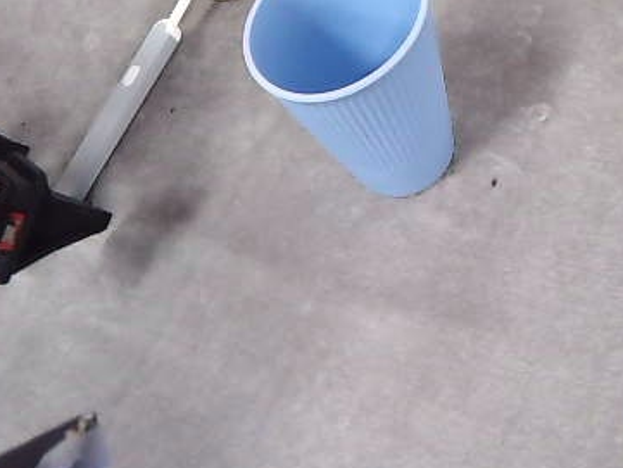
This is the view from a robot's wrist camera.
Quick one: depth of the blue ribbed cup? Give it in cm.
~38.2 cm.
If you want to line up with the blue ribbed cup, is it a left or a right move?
Left.
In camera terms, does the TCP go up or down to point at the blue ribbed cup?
Up.
